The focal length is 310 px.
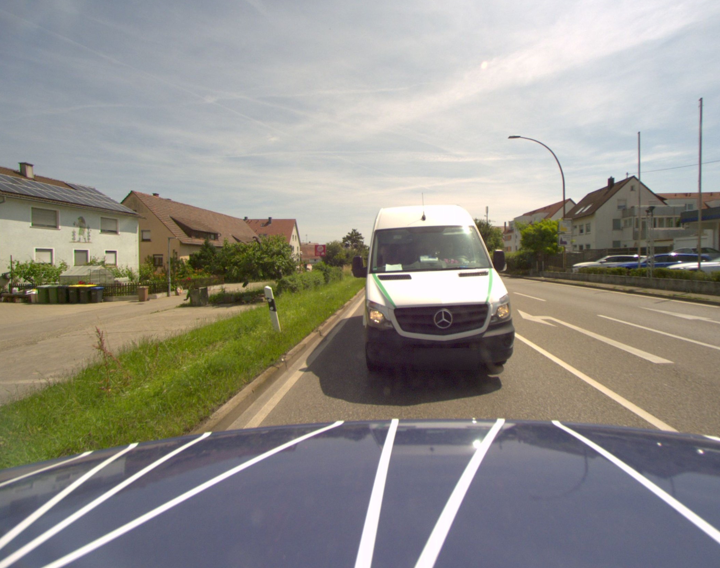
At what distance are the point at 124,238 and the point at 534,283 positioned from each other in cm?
3435

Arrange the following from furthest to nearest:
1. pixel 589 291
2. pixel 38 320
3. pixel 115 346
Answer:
pixel 38 320, pixel 589 291, pixel 115 346

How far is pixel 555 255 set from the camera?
22944 millimetres

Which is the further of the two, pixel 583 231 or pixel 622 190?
pixel 583 231

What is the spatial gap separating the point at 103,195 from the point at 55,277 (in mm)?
11132

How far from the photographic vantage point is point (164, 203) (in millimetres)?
41366

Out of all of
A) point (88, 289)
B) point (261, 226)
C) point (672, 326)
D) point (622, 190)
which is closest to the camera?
point (672, 326)

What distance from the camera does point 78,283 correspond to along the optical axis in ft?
74.4

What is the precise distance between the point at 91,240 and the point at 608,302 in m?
34.9

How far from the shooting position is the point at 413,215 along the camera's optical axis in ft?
17.7

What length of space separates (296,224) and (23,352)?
67615mm

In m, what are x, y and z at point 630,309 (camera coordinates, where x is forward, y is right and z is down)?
(8.52, 8.15, 0.77)

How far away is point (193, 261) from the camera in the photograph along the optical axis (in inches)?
1440

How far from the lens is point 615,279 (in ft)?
45.6

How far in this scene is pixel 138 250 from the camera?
1268 inches

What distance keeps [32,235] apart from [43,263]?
1.99 metres

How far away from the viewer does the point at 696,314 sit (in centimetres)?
737

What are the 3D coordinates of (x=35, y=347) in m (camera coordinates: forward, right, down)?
(10.35, -9.19, 1.78)

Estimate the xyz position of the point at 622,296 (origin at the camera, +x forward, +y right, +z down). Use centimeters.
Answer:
(1127, 1046, 50)

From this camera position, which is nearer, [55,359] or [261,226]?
[55,359]

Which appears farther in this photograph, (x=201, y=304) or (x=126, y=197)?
(x=126, y=197)

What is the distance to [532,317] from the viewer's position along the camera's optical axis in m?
8.08

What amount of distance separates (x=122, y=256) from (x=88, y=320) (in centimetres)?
1848
